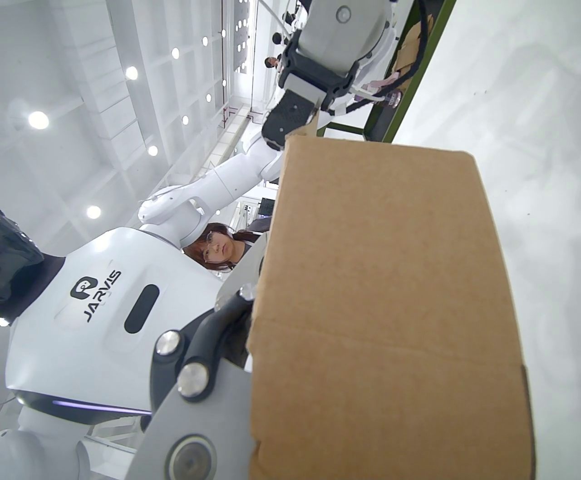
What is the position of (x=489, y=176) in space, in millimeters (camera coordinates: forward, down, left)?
(274, -74, -282)

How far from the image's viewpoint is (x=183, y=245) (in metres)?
0.517

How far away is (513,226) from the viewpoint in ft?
0.759

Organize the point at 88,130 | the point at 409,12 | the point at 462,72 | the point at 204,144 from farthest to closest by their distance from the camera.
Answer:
the point at 204,144, the point at 88,130, the point at 409,12, the point at 462,72

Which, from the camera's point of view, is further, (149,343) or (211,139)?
(211,139)

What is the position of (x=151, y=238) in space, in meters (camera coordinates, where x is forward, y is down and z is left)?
(0.384, 0.013, 0.233)

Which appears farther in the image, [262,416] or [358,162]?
[358,162]

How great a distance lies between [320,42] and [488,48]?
14.16 inches

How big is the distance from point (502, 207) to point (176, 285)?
471 millimetres

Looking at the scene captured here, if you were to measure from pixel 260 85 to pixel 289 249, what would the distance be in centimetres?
750.1

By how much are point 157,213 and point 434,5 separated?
109.5cm

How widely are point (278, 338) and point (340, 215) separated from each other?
0.042m

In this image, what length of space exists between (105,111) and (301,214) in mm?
5242

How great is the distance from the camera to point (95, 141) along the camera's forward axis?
3.791 meters

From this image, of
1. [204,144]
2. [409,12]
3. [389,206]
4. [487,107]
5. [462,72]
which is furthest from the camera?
[204,144]

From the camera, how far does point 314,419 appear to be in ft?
0.155

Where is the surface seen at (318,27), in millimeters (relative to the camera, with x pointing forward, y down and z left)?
(127, -126, -23)

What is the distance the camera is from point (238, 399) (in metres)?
0.054

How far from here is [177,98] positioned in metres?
4.984

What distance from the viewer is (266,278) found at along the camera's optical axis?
0.063 metres

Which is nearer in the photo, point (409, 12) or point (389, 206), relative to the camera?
point (389, 206)

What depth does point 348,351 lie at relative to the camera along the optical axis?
53 millimetres

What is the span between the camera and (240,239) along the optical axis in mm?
1024
